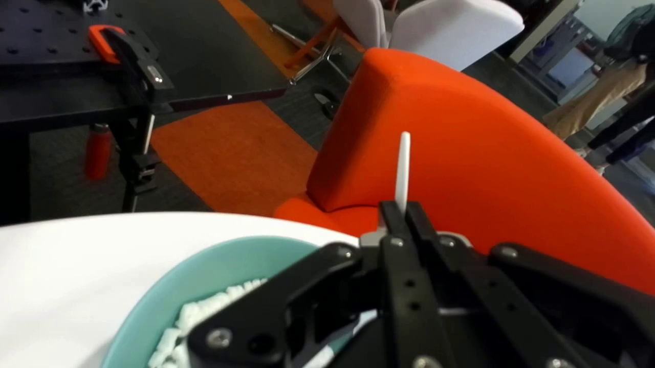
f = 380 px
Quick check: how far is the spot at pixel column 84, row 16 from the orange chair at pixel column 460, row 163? About 30.0 inches.
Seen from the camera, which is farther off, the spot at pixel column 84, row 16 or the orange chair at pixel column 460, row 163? The orange chair at pixel column 460, row 163.
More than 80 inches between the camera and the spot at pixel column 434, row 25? No.
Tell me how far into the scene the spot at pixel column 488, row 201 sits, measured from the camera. About 36.1 inches.
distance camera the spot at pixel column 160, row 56 About 14.7 inches.
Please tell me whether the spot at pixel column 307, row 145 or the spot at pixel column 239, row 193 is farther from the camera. The spot at pixel column 307, row 145.
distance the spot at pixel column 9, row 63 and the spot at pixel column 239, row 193 About 41.4 inches.
